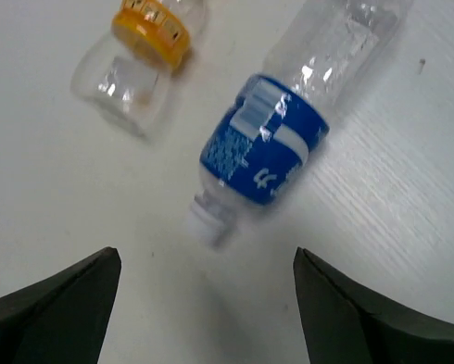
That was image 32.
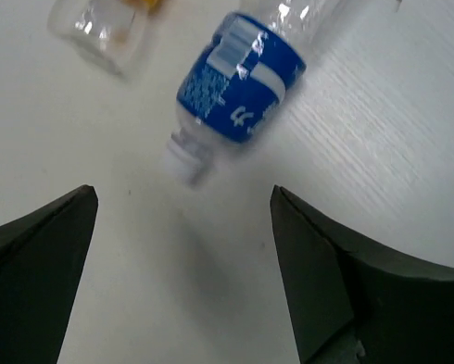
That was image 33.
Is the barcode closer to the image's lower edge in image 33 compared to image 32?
no
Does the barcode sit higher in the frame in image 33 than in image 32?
yes
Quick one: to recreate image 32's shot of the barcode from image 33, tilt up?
yes
